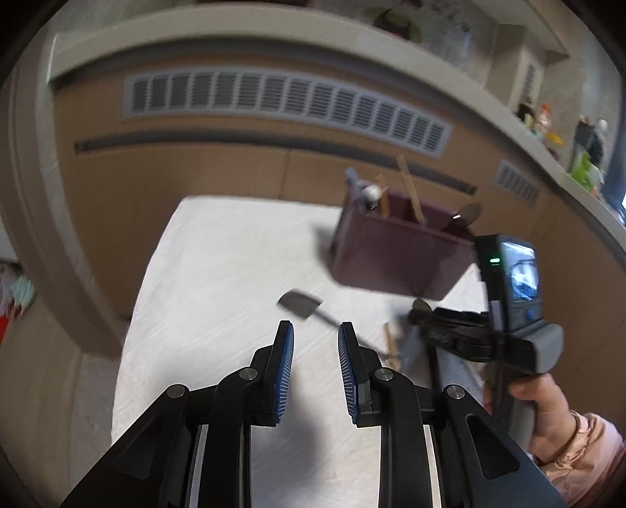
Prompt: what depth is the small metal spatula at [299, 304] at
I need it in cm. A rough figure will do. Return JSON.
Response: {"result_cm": 26}

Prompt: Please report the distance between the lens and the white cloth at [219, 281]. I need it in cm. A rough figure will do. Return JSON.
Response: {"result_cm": 25}

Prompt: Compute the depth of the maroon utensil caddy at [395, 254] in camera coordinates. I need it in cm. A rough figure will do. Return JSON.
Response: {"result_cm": 25}

